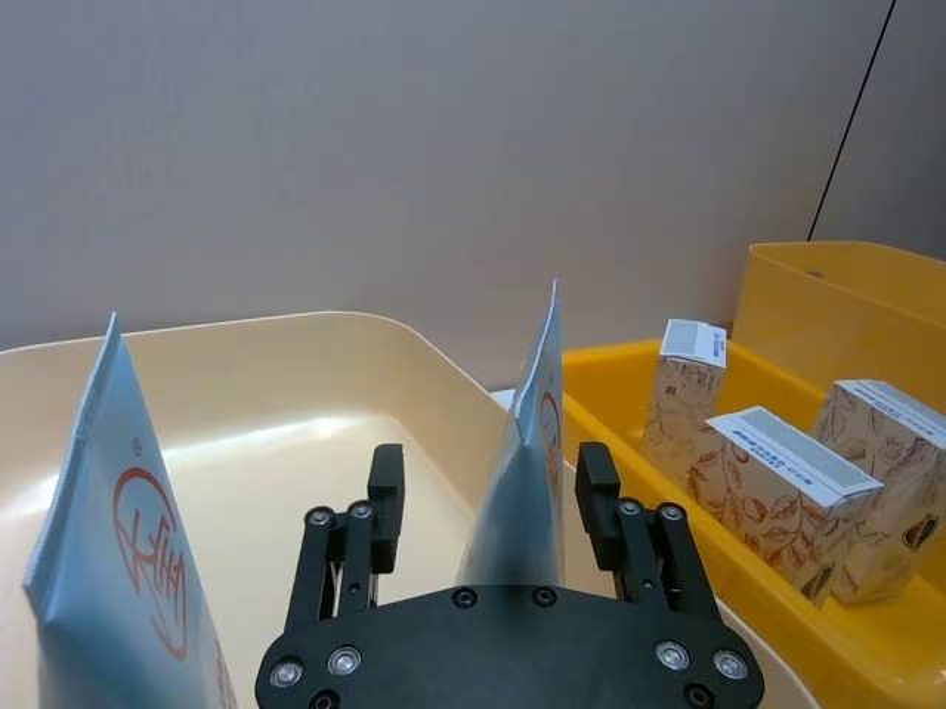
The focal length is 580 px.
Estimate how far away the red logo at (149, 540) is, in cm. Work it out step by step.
True span ≈ 3.8 cm
Edges: (126, 469), (187, 652)
Span in the image = √((187 - 126)² + (652 - 469)²) = 193 px
Distance = focal length · true span / span in the image = 580 · 3.8 / 193 = 11.4 cm
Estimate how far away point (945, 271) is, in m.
0.531
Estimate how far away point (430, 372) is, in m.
0.352
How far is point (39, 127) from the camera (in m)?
0.270
